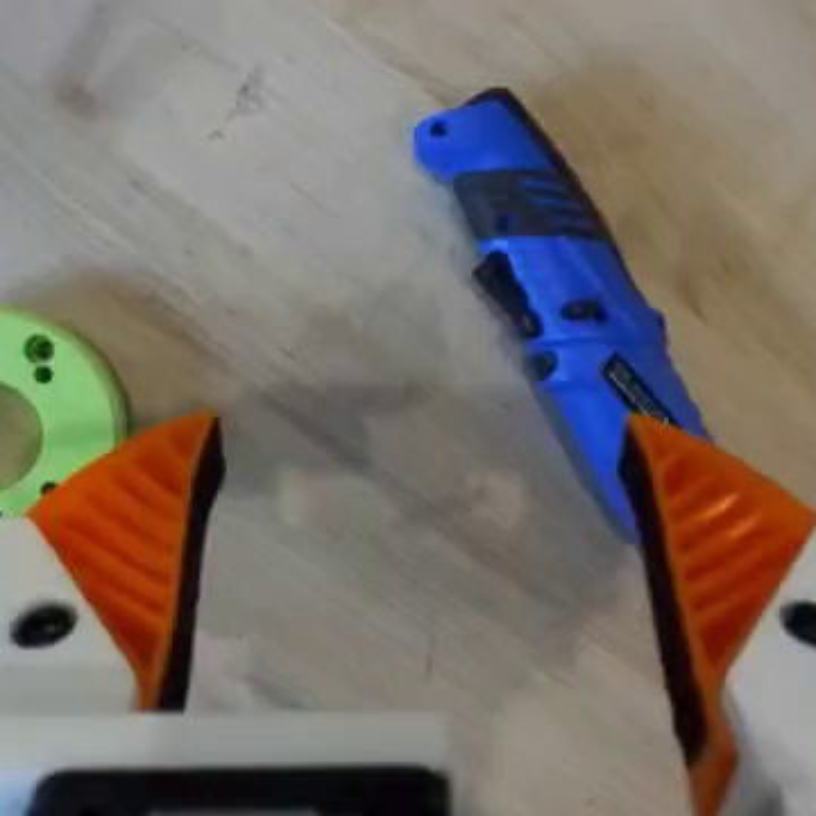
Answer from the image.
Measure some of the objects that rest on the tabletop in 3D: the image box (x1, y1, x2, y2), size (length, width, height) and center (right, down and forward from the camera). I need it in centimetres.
1. blue utility knife: [415, 88, 709, 542]; [16.0, 4.8, 4.4]; [5.5, -3.6, 30.6] cm

